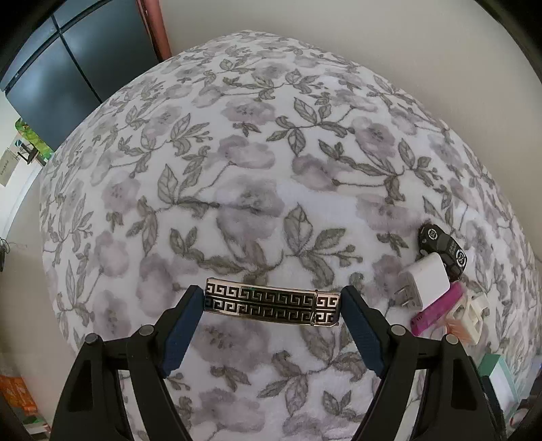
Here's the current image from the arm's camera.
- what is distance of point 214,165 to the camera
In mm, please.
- approximately 209 mm
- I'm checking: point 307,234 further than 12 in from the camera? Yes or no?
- no
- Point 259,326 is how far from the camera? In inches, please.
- approximately 6.3 in
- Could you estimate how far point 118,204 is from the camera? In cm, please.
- approximately 20.3 cm
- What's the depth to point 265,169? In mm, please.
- approximately 207 mm
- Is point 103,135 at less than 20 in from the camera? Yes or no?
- yes
